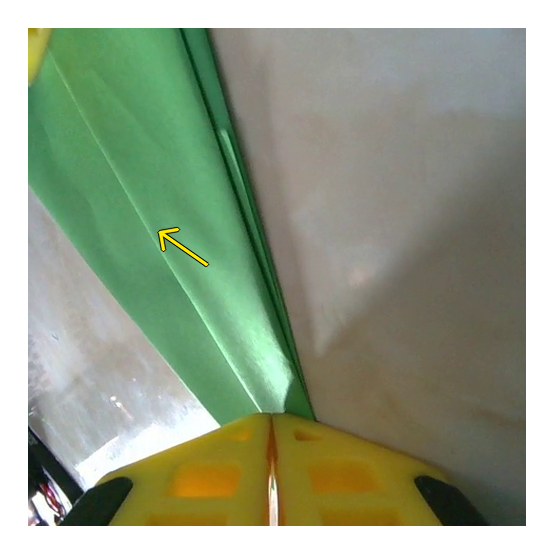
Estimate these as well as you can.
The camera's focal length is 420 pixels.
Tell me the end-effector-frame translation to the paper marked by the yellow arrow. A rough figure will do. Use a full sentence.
The move that takes the tool tip to the paper marked by the yellow arrow, in its own frame, is 3 centimetres to the left, 4 centimetres up and 2 centimetres forward.
